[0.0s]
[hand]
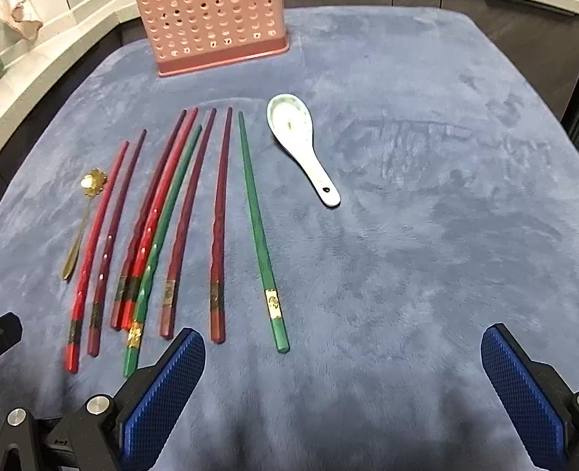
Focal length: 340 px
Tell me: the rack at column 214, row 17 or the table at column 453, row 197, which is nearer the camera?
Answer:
The table.
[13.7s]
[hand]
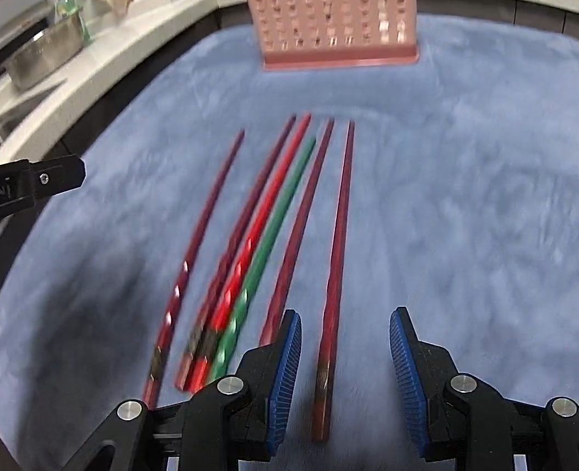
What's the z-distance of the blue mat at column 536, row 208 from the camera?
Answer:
18.4 centimetres.
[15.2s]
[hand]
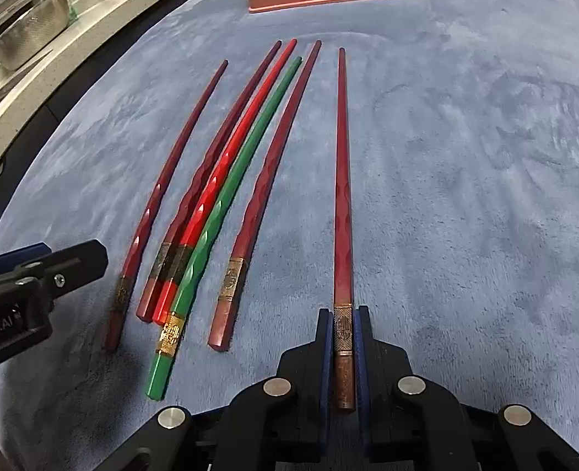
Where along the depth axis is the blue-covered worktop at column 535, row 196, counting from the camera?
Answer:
12.7 centimetres.
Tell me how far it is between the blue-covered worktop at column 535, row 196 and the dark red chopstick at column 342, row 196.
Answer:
9.3 centimetres.
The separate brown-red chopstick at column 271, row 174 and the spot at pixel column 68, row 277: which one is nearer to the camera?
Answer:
The spot at pixel column 68, row 277.
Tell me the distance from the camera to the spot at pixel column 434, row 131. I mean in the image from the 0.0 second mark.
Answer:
27.7 centimetres.
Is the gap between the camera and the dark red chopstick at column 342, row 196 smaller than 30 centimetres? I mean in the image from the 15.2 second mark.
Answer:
Yep.
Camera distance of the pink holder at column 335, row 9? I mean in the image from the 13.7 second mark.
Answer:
29.7 centimetres.
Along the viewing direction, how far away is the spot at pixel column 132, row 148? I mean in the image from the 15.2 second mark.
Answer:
23.7 centimetres.
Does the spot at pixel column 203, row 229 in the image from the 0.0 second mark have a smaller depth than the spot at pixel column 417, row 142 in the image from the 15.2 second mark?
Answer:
Nope.
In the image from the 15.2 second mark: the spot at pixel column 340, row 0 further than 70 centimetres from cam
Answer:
Nope.
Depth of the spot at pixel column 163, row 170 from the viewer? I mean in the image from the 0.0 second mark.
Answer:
29.8 centimetres.
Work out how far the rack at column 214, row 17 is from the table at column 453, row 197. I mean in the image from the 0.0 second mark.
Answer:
34.6 centimetres.
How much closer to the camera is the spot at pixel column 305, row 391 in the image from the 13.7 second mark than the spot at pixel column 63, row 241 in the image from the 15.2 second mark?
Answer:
4.8 centimetres.
